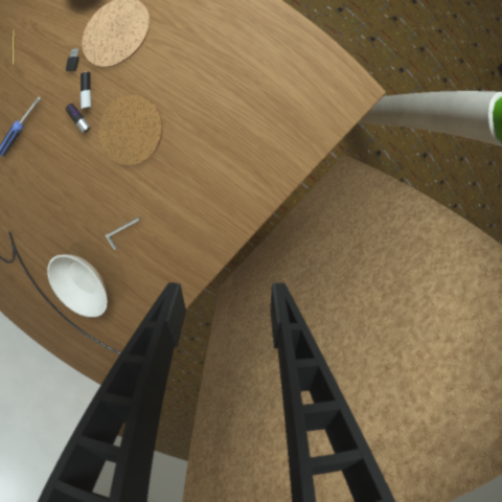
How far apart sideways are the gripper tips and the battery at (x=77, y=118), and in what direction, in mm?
Should be 215 mm to the left.
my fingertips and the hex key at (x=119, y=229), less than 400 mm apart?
yes
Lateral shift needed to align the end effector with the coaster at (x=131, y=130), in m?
0.137 m to the left, more or less.
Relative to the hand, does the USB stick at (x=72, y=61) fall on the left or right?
The USB stick at (x=72, y=61)? left.
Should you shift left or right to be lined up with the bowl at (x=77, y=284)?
Left, that's it.
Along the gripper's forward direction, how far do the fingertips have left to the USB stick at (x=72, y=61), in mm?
231 mm along the approach axis.
